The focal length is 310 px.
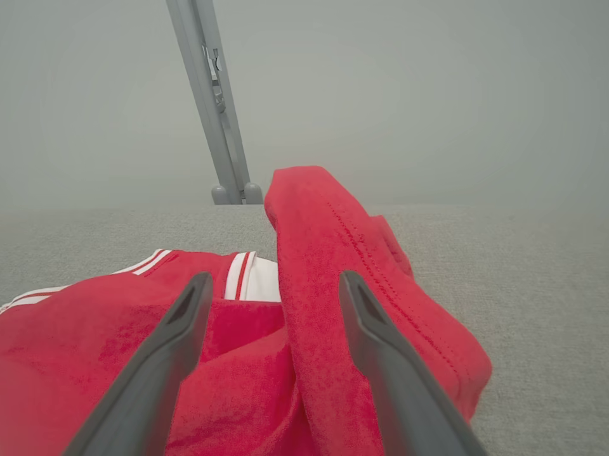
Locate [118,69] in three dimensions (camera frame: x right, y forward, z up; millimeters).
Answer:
(-353, 582, 303)

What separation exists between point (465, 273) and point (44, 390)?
307 mm

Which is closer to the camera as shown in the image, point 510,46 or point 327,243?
point 327,243

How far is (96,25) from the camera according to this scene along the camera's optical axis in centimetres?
53.9

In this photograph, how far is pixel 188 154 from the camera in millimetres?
670

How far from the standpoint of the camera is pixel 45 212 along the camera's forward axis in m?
0.431

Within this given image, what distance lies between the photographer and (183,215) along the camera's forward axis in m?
0.376

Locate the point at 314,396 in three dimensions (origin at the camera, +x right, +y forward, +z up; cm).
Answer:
(0.5, 12.8, -7.1)

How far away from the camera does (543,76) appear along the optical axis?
0.503m

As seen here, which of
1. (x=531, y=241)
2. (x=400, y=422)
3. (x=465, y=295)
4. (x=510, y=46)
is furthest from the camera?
(x=510, y=46)

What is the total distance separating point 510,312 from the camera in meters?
0.224

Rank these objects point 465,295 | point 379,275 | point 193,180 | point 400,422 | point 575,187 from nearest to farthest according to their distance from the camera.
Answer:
point 400,422
point 379,275
point 465,295
point 575,187
point 193,180

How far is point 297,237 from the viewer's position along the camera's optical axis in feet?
0.539

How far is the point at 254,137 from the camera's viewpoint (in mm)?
640

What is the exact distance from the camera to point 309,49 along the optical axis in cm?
53.3

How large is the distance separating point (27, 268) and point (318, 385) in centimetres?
34.6

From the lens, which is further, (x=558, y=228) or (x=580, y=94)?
(x=580, y=94)

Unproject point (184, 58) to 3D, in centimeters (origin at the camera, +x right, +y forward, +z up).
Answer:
(-21.4, 55.9, 30.2)

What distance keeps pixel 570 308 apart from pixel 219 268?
0.259 meters

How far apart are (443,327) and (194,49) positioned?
1.954 ft

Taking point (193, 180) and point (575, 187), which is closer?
point (575, 187)

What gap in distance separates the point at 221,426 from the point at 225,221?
0.247m

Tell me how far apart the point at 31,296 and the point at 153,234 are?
132 mm
